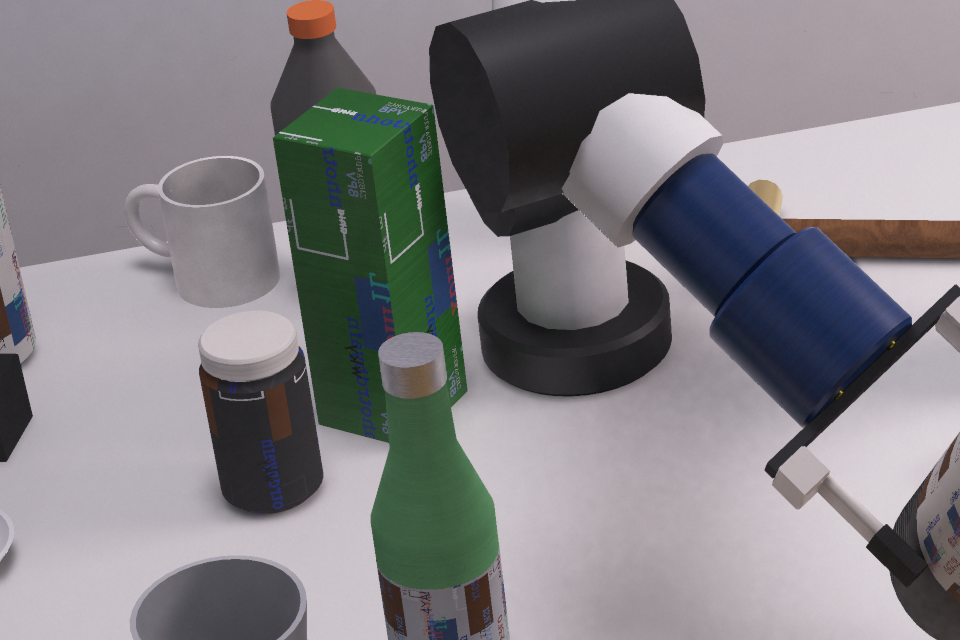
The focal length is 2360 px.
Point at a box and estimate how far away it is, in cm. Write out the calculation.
Position in the image: (367, 247)
Edges: (294, 273), (450, 255)
Size in the image = sqrt((450 - 294)^2 + (273 - 255)^2) = 157 px
True size: about 9.4 cm
Depth = focal length * true size / size in the image = 2360 * 9.4 / 157 = 141.3 cm
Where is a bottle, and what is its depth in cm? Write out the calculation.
Position in the image: (432, 510)
Edges: (376, 496), (482, 483)
Size in the image = sqrt((482 - 376)^2 + (496 - 483)^2) = 107 px
True size: about 5.1 cm
Depth = focal length * true size / size in the image = 2360 * 5.1 / 107 = 112.5 cm
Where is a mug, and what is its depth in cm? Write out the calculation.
Position in the image: (213, 230)
Edges: (189, 162), (213, 307)
Size in the image = sqrt((213 - 189)^2 + (307 - 162)^2) = 147 px
True size: about 10.2 cm
Depth = focal length * true size / size in the image = 2360 * 10.2 / 147 = 163.8 cm
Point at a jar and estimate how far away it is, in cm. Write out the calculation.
Position in the image: (260, 412)
Edges: (243, 312), (276, 512)
Size in the image = sqrt((276 - 243)^2 + (512 - 312)^2) = 203 px
True size: about 11.8 cm
Depth = focal length * true size / size in the image = 2360 * 11.8 / 203 = 137.2 cm
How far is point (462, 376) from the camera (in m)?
1.459
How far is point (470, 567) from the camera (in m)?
1.116
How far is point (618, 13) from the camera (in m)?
1.082
